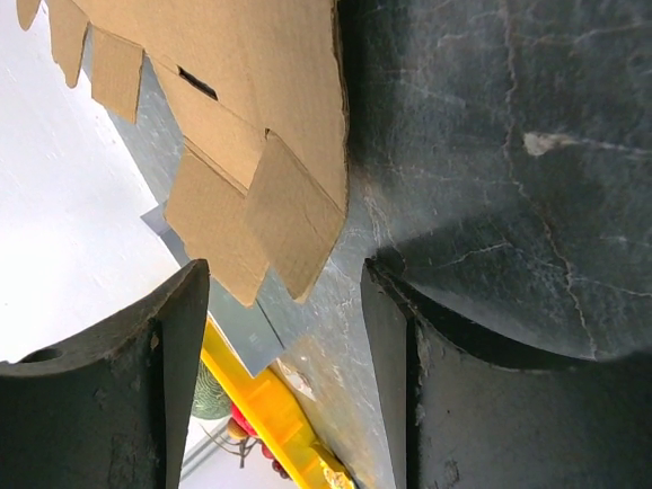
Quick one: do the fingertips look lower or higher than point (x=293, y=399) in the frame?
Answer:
higher
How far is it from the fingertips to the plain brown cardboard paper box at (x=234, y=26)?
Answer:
7.8 cm
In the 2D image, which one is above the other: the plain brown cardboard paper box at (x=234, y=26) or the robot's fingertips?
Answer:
the plain brown cardboard paper box at (x=234, y=26)
